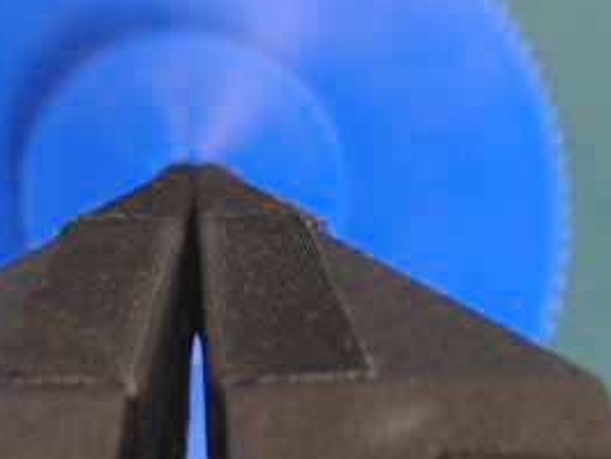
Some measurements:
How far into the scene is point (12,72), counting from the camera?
Approximately 28.9 centimetres
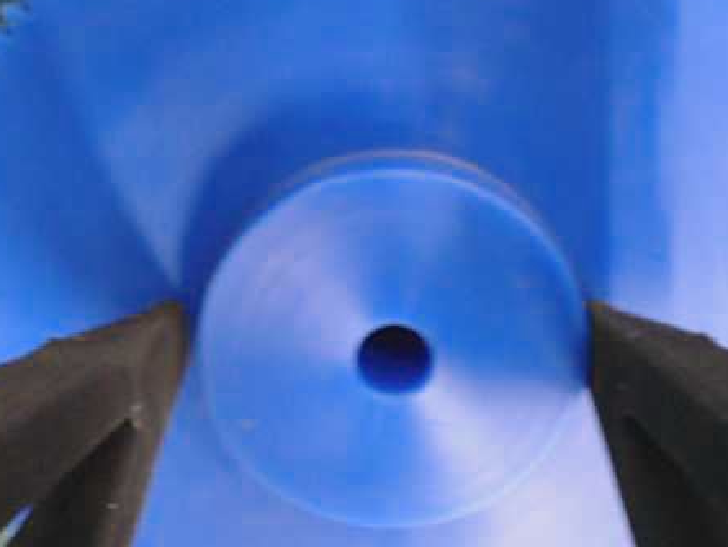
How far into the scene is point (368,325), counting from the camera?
Approximately 16.8 centimetres
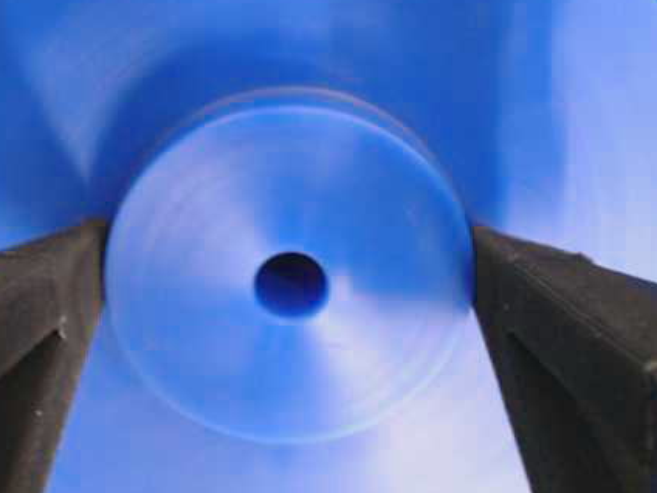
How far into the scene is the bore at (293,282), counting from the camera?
Approximately 17.4 centimetres
